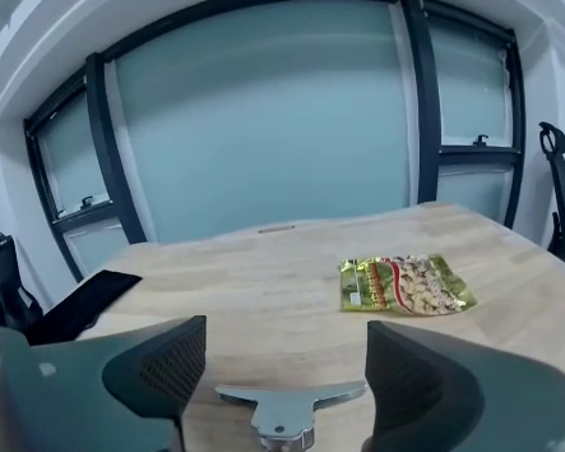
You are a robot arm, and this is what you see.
Question: Work out how far the snack packet at [403, 284] is from the camera's viewpoint. A rough figure will do.
Answer: About 283 millimetres

Question: Work out how far the surface at [430, 212] is from the camera's viewpoint. A rough figure will do.
Answer: About 554 millimetres

Question: Work out how far the surface at [412, 90] is from the camera's viewpoint. A rough figure will do.
Answer: About 714 millimetres

Question: Work out how far the surface at [245, 217] is from the camera's viewpoint. A rough figure will do.
Answer: About 1011 millimetres

